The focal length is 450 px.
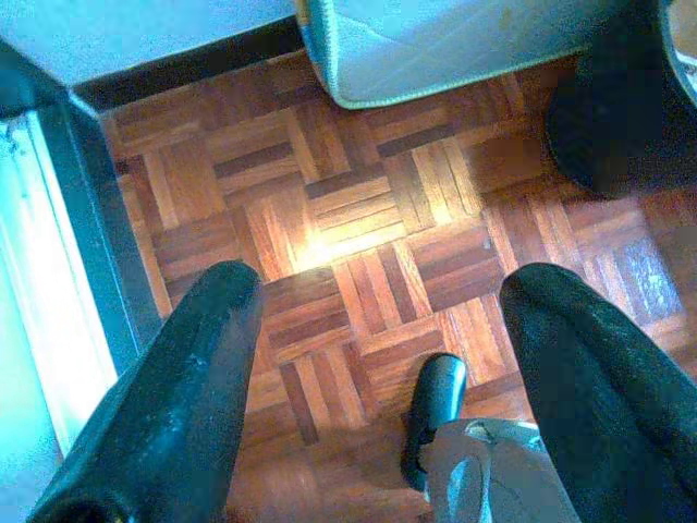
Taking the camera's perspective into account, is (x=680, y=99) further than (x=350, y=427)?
No

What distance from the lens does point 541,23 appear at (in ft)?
1.823

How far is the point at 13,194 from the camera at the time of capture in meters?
0.564

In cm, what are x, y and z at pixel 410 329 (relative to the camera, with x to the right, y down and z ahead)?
(8.7, 10.3, 65.4)

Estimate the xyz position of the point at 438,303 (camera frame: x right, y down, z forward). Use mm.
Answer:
(130, 65, 658)

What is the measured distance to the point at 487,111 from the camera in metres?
0.679

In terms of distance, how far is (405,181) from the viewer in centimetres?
67.2

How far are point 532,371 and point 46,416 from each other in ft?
2.004

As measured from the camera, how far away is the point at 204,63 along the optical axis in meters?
0.640

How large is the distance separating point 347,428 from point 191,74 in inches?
22.65

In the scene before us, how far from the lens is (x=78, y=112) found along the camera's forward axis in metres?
0.629

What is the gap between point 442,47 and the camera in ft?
1.770

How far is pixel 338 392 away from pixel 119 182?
46.1 cm

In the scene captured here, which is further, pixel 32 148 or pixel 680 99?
pixel 32 148

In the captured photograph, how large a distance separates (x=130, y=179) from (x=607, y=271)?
74.7 centimetres

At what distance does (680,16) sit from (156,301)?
76.1 centimetres

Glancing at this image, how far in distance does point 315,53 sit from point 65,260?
16.13 inches

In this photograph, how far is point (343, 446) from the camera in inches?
25.15

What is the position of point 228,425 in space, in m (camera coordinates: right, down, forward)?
(-0.021, 0.028, 0.075)

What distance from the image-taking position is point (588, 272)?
668mm

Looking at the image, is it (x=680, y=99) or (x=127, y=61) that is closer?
(x=680, y=99)
